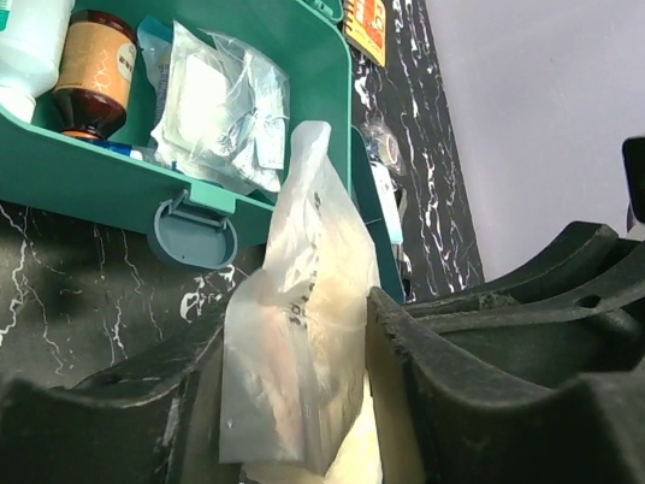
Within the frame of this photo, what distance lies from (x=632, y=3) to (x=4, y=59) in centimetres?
74.4

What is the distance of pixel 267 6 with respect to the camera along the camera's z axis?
12.46 inches

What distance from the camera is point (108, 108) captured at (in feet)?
0.94

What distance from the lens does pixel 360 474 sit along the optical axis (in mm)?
139

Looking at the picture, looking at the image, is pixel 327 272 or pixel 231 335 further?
pixel 327 272

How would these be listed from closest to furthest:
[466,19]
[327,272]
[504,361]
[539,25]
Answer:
1. [327,272]
2. [504,361]
3. [539,25]
4. [466,19]

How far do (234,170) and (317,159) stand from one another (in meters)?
0.19

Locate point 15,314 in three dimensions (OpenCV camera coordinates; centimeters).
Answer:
(-17.9, 4.2, 27.0)

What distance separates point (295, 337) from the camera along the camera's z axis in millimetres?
114

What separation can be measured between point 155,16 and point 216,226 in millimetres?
177

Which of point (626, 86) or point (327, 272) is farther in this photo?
point (626, 86)

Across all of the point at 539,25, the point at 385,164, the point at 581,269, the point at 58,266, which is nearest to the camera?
the point at 581,269

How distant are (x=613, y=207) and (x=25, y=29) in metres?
0.72

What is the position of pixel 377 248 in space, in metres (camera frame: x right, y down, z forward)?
(0.060, 0.007, 0.525)

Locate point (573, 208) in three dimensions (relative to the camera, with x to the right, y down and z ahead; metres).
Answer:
(0.375, -0.050, 0.706)

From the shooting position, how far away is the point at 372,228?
0.52m

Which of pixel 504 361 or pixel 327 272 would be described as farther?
pixel 504 361

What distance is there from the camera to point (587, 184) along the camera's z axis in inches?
27.18

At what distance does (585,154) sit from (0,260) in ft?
2.37

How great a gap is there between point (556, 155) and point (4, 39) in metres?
0.70

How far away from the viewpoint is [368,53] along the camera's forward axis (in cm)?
58.7

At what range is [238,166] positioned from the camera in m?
0.31

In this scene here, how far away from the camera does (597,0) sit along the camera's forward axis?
0.66m
